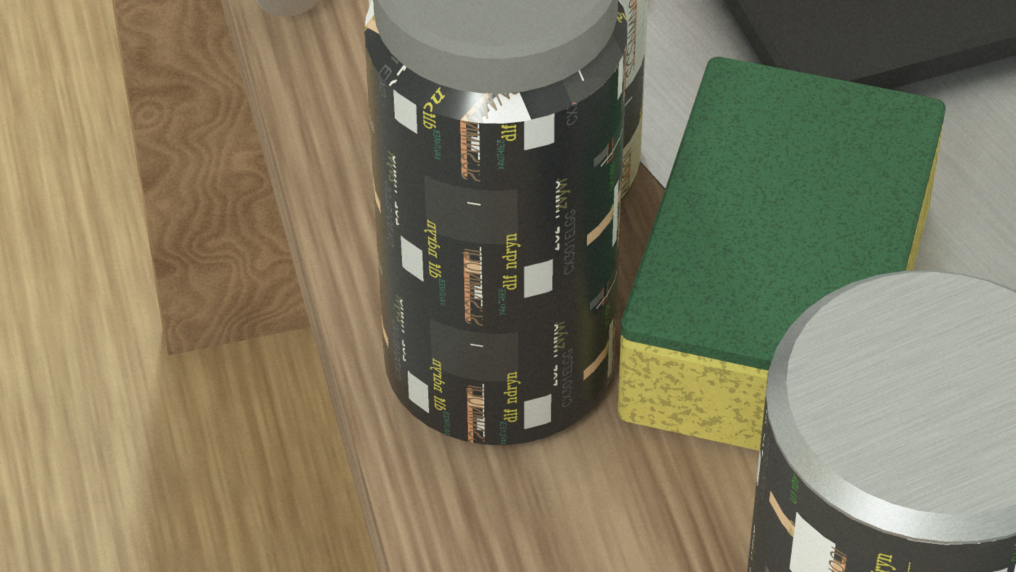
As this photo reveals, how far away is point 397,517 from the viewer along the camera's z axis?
28.15 inches

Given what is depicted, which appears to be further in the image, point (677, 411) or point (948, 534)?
point (677, 411)

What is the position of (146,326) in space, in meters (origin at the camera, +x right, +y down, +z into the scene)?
(-0.207, 0.023, 1.613)

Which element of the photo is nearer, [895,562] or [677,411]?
[895,562]

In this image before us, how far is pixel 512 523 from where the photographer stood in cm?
71.4

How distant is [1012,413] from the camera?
597mm

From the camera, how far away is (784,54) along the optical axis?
0.805m

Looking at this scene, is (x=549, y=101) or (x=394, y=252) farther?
(x=394, y=252)

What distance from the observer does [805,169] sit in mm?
737

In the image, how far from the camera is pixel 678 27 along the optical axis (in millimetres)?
829

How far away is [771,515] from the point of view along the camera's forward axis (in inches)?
24.23

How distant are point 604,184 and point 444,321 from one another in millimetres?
55

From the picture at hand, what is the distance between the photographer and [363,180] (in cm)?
79.1

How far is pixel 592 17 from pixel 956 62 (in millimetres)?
215

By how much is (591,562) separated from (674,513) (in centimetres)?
2.6

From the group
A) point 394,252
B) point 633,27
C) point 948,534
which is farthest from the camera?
point 633,27

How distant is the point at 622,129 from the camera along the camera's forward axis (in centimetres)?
66.9

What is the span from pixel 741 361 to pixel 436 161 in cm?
10.4

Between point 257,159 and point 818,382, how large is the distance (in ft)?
3.023

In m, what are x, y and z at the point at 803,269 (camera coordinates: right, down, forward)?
(0.075, -0.004, 0.715)

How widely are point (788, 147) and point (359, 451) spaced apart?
138mm

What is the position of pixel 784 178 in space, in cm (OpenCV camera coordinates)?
(7.2, -2.8, 73.5)

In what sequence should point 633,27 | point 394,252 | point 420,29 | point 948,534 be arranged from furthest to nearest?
point 633,27 > point 394,252 > point 420,29 > point 948,534
